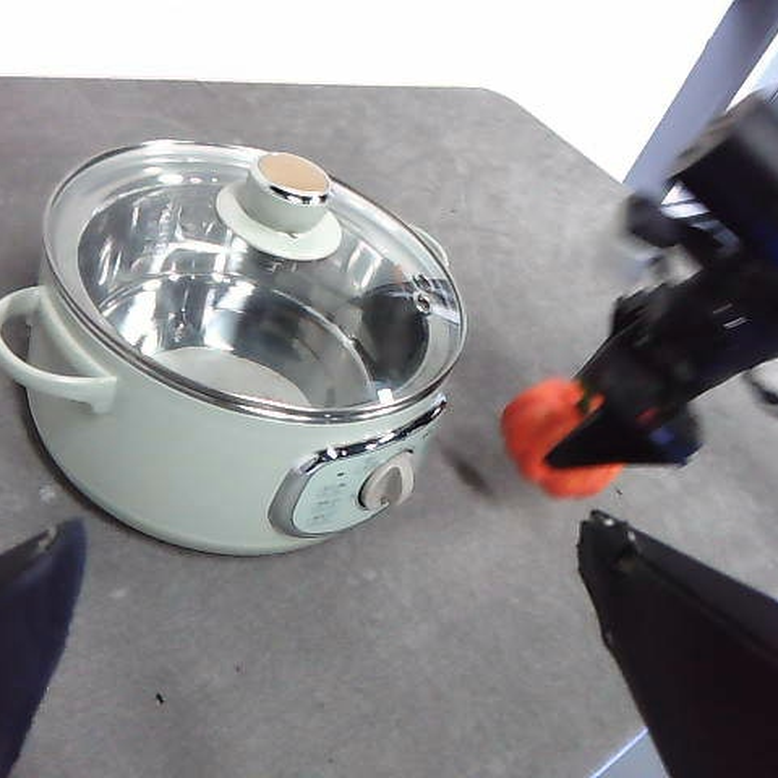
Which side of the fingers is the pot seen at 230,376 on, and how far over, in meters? 0.076 left
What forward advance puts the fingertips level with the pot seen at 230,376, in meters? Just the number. 0.385
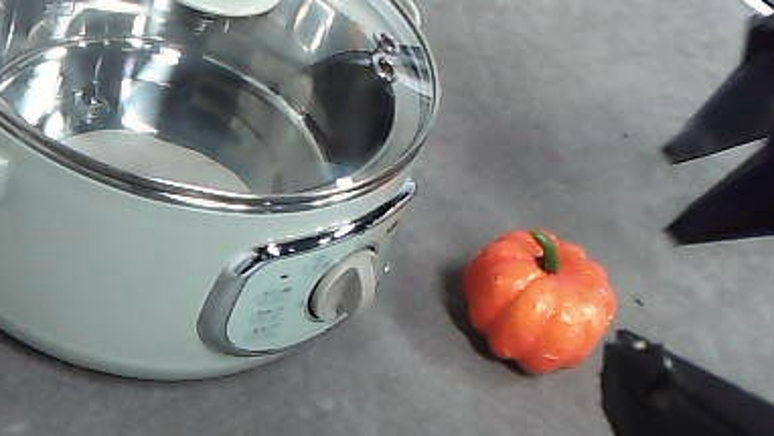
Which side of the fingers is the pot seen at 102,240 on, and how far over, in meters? 0.077 left
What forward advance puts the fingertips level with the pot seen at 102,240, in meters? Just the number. 0.216
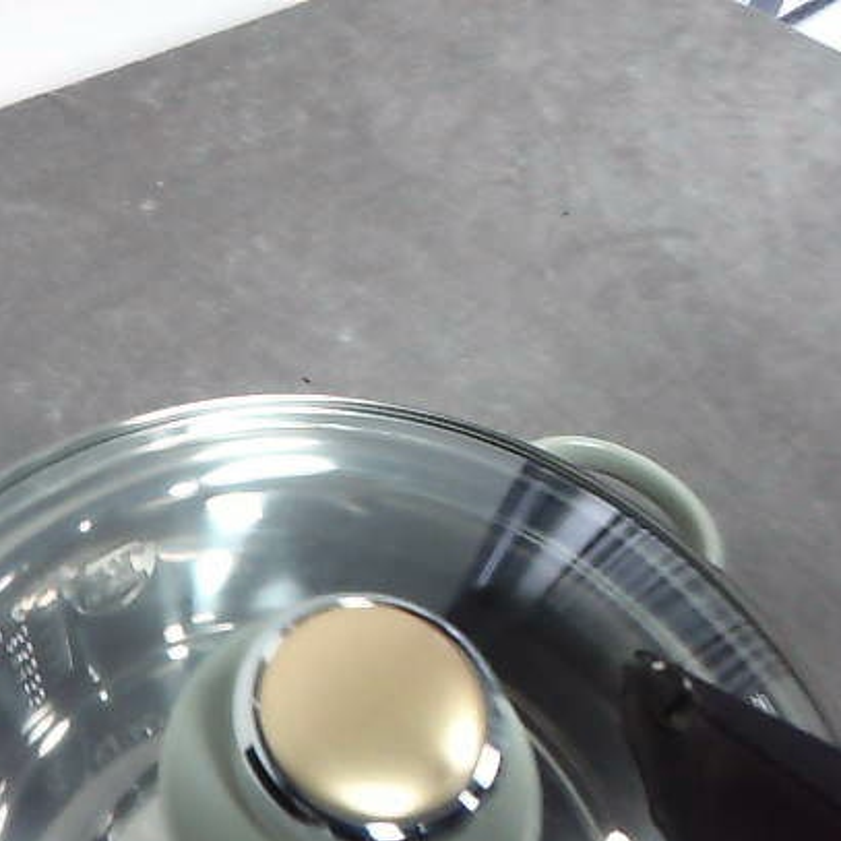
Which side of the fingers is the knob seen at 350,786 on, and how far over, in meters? 0.006 right
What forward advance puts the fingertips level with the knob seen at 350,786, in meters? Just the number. 0.012
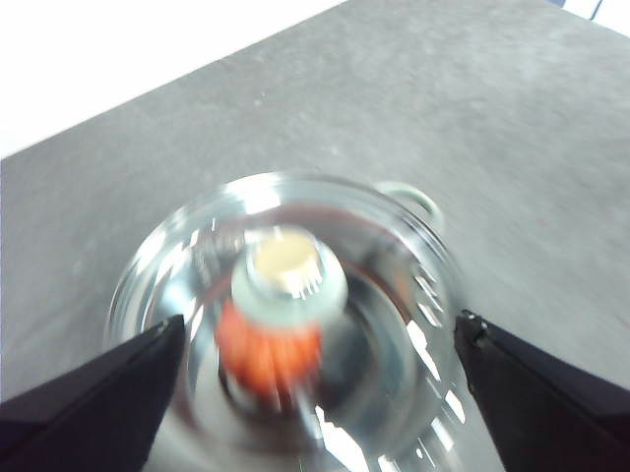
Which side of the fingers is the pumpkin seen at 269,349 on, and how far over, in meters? 0.036 left
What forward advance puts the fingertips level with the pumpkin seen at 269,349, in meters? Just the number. 0.144
